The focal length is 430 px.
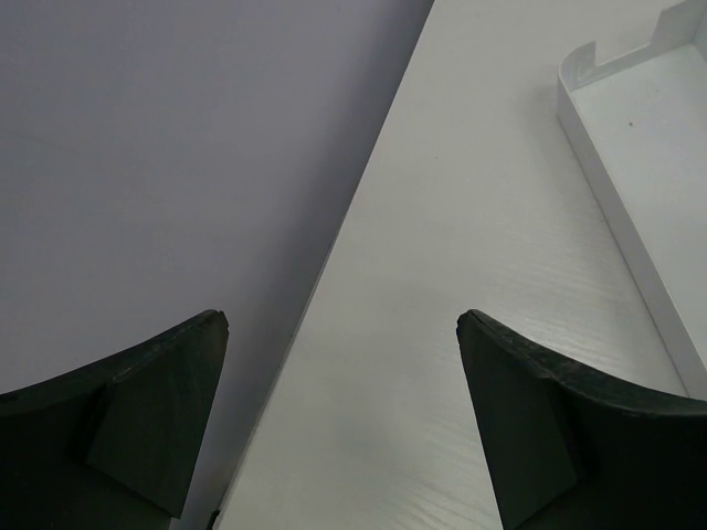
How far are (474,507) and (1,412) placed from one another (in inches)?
8.34

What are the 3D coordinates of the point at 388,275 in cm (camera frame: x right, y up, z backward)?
(2.0, -0.3, -27.2)

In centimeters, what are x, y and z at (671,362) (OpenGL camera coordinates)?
(14.8, -4.3, -20.1)

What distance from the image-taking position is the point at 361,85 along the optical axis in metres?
0.33

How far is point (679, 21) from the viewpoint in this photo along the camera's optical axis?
0.23 m

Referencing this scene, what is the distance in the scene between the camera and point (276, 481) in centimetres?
25.9

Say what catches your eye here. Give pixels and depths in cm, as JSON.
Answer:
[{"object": "wall", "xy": [167, 133], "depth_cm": 21.3}]

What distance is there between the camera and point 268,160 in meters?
0.28

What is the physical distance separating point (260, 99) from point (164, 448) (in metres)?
0.21

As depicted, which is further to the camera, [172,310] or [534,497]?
[172,310]

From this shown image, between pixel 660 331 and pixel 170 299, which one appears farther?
pixel 170 299

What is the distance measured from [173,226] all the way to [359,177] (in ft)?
0.45

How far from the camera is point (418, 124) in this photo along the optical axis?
0.978 ft

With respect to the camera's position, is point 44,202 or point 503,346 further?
point 44,202

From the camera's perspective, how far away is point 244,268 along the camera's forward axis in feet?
0.92

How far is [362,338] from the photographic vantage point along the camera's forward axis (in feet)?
0.87

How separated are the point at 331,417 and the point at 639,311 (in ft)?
0.57

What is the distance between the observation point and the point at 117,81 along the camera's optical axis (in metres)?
0.19
